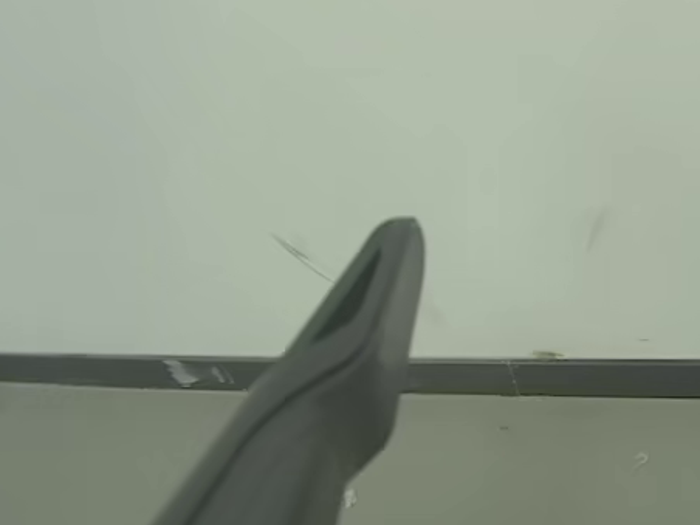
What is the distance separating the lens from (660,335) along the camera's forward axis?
574 mm

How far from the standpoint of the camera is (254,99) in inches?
22.15

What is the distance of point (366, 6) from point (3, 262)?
50.7 cm

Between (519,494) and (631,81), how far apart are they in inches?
13.70

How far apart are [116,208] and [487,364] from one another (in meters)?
0.34

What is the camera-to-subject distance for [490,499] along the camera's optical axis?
0.62 metres

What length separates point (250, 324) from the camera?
0.76 m

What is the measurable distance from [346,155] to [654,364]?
0.978ft

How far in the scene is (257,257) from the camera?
2.248 ft

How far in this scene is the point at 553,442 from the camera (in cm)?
63.9

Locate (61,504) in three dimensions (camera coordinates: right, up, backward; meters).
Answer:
(-0.259, -0.221, -0.796)

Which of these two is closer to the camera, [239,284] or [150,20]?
[150,20]

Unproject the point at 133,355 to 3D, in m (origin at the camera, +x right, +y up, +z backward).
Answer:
(-0.215, -0.093, -0.862)

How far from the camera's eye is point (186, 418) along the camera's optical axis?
82.7cm

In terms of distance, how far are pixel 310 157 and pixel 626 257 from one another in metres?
0.24

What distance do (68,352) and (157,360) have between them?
11.2cm

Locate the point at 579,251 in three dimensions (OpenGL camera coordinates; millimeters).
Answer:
(167, 7, -547)

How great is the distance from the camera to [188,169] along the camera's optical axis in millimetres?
641

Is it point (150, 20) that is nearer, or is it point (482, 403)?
point (150, 20)

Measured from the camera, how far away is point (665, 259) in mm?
520
